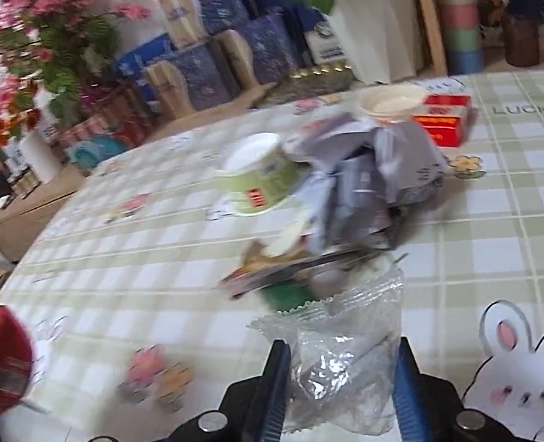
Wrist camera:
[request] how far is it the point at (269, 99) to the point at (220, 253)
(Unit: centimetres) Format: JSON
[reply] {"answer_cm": 50}
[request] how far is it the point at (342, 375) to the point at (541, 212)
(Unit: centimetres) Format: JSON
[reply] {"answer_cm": 24}
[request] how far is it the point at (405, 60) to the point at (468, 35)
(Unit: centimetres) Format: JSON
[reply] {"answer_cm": 12}
